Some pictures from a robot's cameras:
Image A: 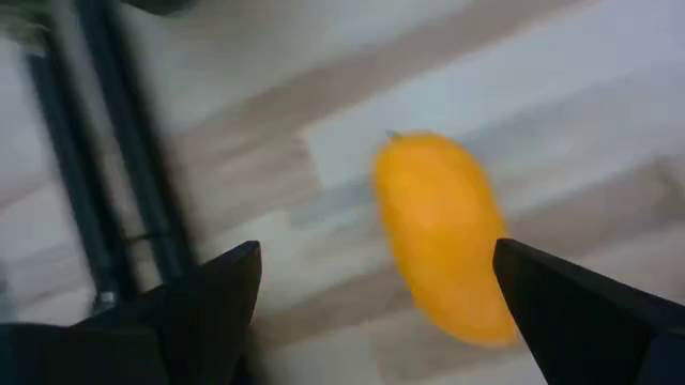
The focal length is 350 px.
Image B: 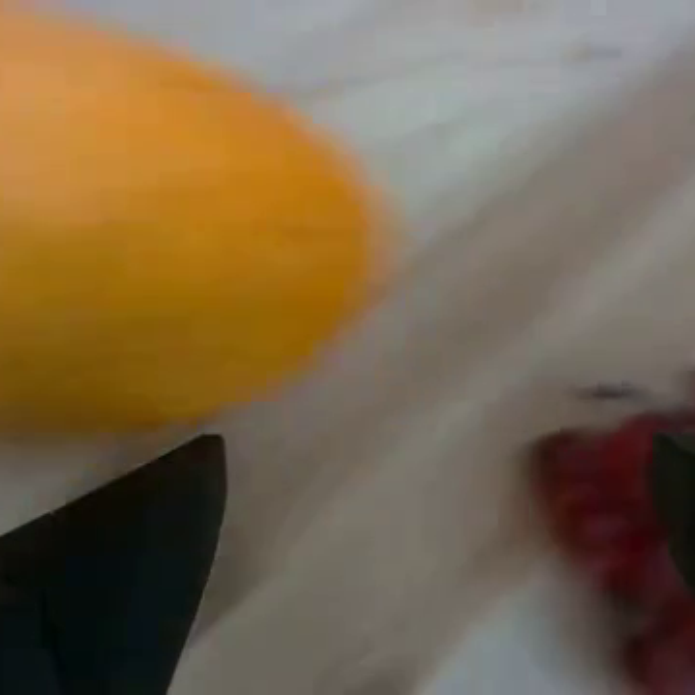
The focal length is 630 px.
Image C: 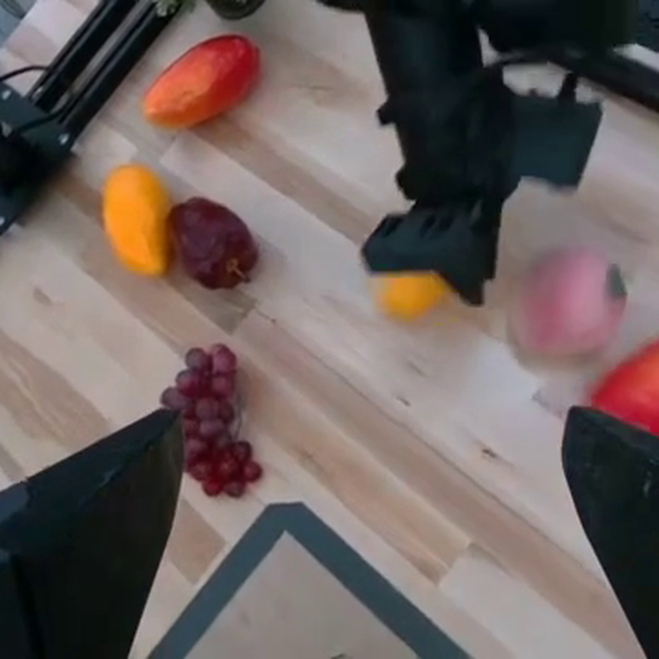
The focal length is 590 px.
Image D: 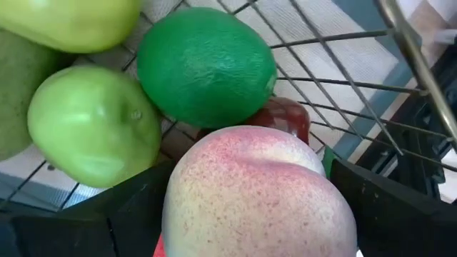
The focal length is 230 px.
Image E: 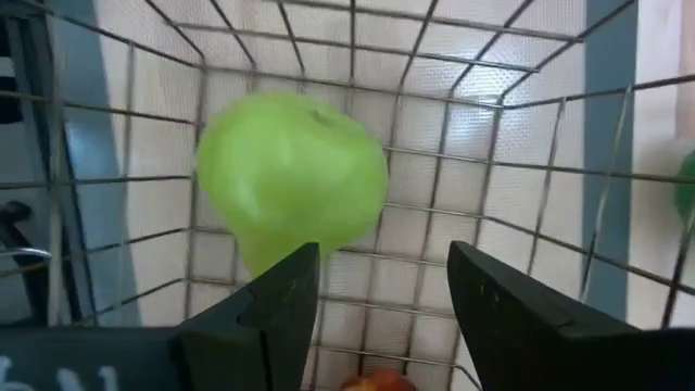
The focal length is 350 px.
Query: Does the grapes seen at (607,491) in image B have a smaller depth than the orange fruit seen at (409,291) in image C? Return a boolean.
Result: True
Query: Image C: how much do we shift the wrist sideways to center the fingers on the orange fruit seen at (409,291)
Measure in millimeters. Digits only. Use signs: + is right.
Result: +60
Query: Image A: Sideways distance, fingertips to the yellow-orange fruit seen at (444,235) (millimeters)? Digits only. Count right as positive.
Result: +41
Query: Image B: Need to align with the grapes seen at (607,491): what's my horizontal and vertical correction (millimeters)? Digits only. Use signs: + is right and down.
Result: (+47, +32)
